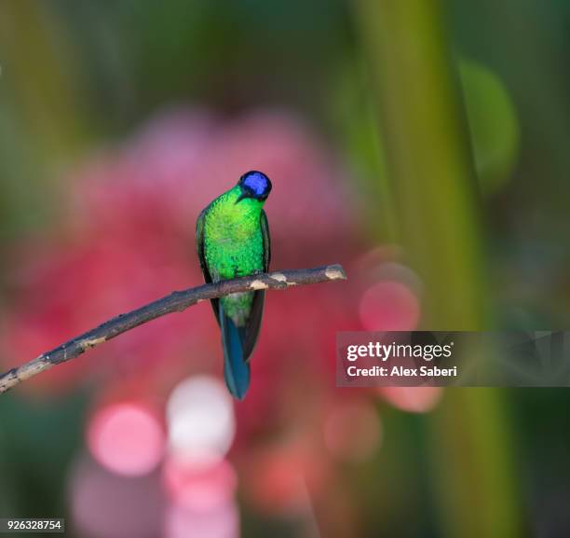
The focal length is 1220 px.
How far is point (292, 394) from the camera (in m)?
0.52
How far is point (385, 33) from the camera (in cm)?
44.6
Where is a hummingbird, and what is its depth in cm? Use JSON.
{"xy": [235, 259], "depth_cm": 49.9}
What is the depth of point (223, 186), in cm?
49.6
